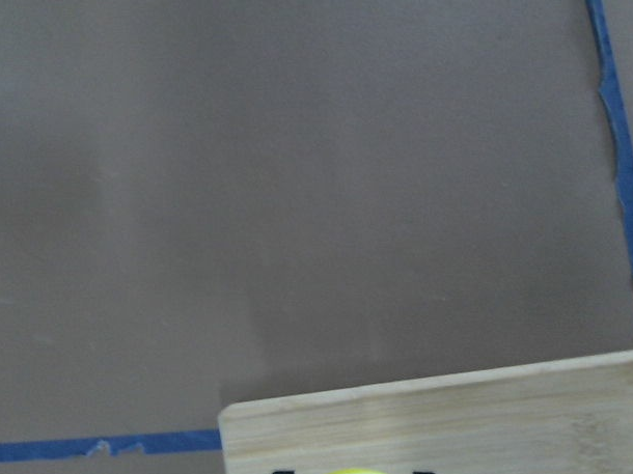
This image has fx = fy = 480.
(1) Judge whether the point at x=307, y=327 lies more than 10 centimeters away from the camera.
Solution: Yes
